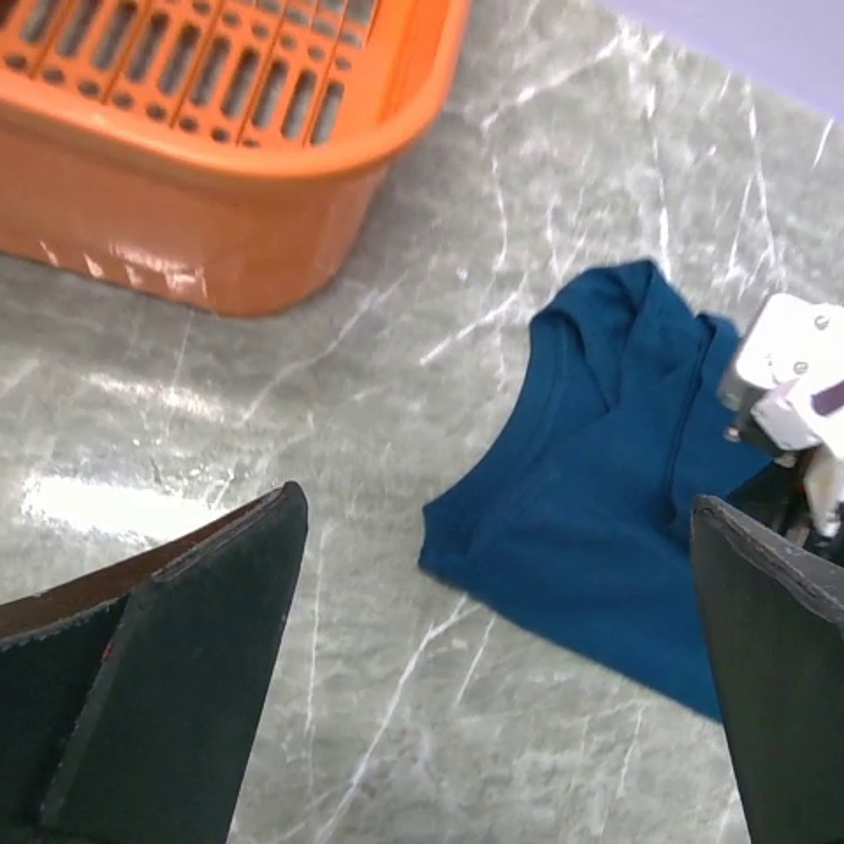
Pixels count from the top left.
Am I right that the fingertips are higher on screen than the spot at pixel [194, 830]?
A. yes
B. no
A
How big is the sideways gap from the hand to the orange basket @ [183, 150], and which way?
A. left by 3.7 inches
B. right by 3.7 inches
A
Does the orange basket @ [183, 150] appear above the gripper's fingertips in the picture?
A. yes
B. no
A
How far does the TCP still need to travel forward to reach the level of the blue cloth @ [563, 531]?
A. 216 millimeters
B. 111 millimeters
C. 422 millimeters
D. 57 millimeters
B
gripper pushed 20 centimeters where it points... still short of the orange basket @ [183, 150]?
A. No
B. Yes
A
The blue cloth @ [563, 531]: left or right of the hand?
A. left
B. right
B
